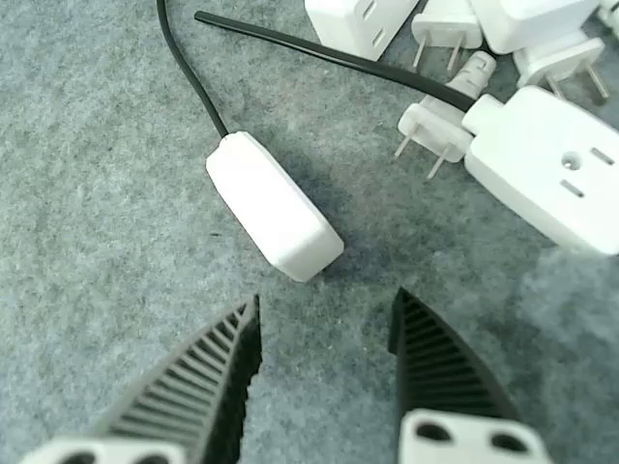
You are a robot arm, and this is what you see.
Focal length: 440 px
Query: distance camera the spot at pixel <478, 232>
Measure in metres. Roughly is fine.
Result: 0.14 m
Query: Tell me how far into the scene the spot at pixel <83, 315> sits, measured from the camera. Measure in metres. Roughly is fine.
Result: 0.18 m
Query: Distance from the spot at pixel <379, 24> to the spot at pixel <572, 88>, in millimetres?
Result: 68 mm
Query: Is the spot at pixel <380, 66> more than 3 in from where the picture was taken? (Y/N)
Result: Y
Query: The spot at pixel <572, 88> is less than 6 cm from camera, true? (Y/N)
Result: N
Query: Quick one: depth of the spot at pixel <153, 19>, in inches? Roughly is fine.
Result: 8 in
